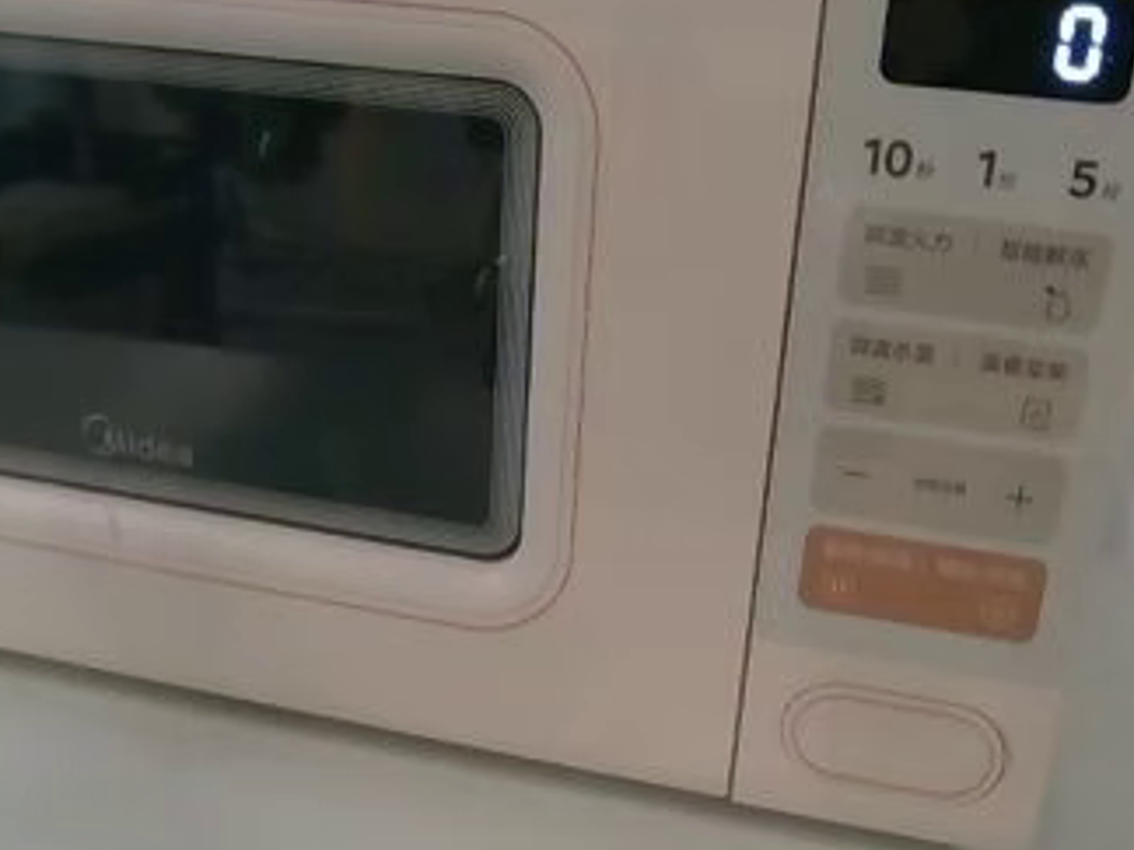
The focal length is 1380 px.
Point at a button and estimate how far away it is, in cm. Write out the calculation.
Pixel: (873, 739)
Edges: (784, 722), (1001, 761)
Size in the image = √((1001 - 784)² + (761 - 722)²) = 220 px
Actual size ≈ 5.6 cm
Depth = focal length · actual size / size in the image = 1380 · 5.6 / 220 = 35.1 cm
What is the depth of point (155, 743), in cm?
40.4
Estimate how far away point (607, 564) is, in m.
0.360
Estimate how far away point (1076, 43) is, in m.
0.288
